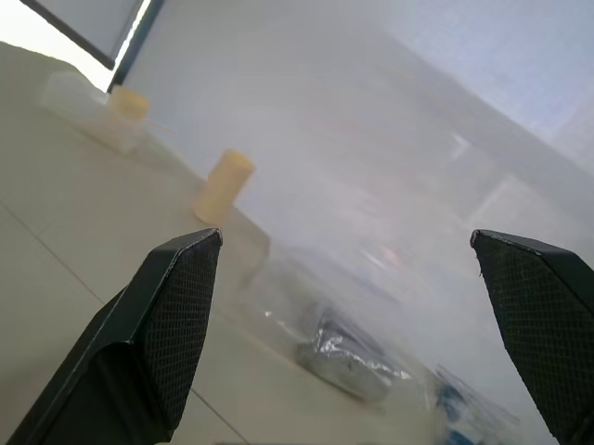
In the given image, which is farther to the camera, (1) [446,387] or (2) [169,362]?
(1) [446,387]

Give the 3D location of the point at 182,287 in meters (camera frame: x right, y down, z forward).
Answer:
(-0.022, 0.013, 0.075)

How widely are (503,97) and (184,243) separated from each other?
2.938ft

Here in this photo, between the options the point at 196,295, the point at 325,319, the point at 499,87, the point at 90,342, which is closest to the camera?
the point at 90,342

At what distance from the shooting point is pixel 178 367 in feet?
0.235

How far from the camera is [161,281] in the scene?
68 millimetres

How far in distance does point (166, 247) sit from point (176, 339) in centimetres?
2.0

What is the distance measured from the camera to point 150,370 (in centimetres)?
6.2

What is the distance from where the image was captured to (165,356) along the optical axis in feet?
0.218

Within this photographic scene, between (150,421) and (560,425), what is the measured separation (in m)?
0.075

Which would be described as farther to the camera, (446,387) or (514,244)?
(446,387)

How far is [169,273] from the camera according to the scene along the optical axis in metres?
0.071

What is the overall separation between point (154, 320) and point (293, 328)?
39.4cm

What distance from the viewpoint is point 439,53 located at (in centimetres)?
80.0

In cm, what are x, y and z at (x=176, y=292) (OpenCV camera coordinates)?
(-2.3, 1.4, 7.2)

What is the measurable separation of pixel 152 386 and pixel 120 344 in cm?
1.1

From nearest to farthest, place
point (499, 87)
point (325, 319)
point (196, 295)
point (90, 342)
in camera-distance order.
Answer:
point (90, 342) < point (196, 295) < point (325, 319) < point (499, 87)

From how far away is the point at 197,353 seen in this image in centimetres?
8.2

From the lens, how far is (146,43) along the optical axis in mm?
968

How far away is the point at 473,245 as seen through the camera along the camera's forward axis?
107 mm

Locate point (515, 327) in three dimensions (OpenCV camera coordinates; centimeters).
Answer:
(5.1, 2.4, 8.3)

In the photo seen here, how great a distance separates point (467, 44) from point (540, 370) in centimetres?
88.9

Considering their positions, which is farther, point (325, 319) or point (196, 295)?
point (325, 319)
